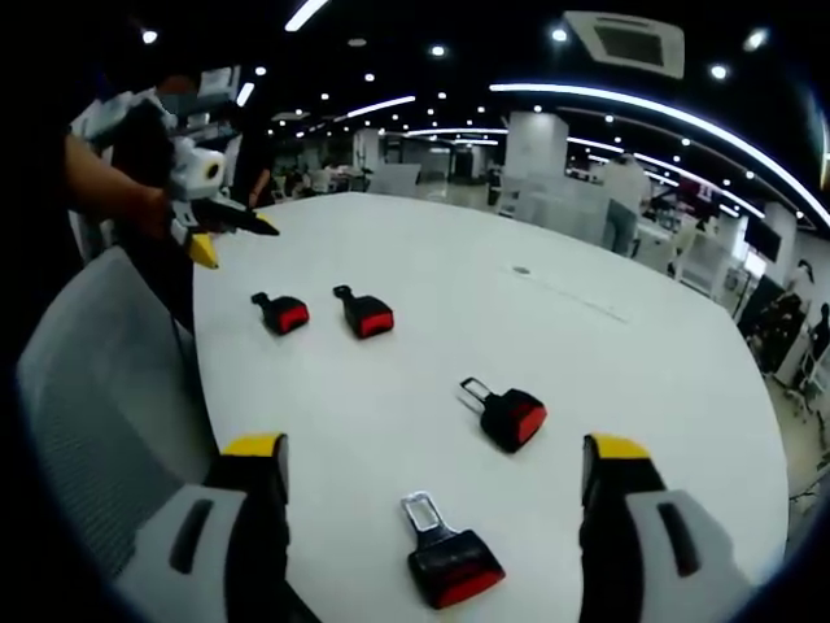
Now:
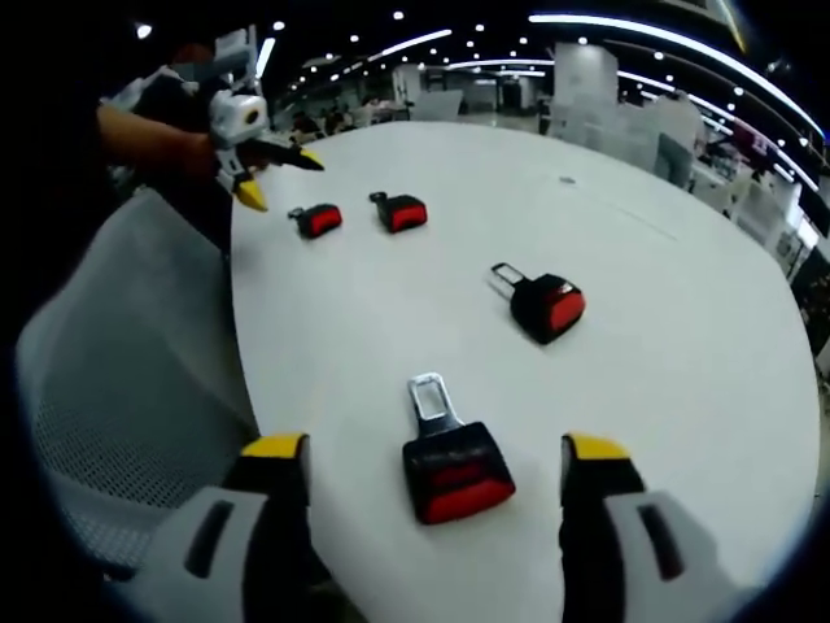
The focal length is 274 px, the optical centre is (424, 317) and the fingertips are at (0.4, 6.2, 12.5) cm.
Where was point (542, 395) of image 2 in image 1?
[514, 498]
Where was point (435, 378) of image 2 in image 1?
[424, 495]
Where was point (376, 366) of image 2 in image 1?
[366, 485]
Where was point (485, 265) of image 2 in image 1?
[454, 379]
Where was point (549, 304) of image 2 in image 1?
[516, 420]
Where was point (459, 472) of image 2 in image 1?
[462, 570]
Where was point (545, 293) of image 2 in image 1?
[512, 410]
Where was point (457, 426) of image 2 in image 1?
[451, 534]
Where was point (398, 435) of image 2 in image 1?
[399, 546]
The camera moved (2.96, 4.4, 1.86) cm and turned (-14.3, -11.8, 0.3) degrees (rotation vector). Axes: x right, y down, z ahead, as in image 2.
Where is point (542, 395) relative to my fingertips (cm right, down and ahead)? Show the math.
Same point in image 1: (514, 498)
Lens distortion: too large to triangulate
Estimated depth ≈ 16.2 cm
Right of the camera ≈ 7.7 cm
Down from the camera ≈ 5.0 cm
Offset = (right, down, depth) − fingertips = (7.7, 5.0, 16.2) − (0.4, 6.2, 12.5) = (7.3, -1.2, 3.7) cm
Between the fingers? no
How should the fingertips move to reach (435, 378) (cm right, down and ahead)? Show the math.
Same point in image 1: (424, 495)
Lens distortion: significant, but it mostly cancels in the depth
With the camera's turn undone = (424, 495) rotated by (14.3, 11.8, -0.3) degrees = (479, 412)
Disparity in x = 479 − 435 = 44 px
Pixels from centre = 479 − 424 = 55 px
Depth = (focal length × move right − pixels from centre × move ahead) ÷ disparity = (274 × 2.96 − 55 × 1.86) ÷ 44 = (811.04 − 102.3) ÷ 44 = 708.74 ÷ 44 = 16.1 cm
Right of the camera = (x − centre x) × depth ÷ focal length = (435 − 424) × 16.1 ÷ 274 = 0.6 cm
Down from the camera = (y − centre y) × depth ÷ focal length = (378 − 317) × 16.1 ÷ 274 = 3.6 cm
Offset = (right, down, depth) − fingertips = (0.6, 3.6, 16.1) − (0.4, 6.2, 12.5) = (0.2, -2.6, 3.6) cm
Between the fingers? no
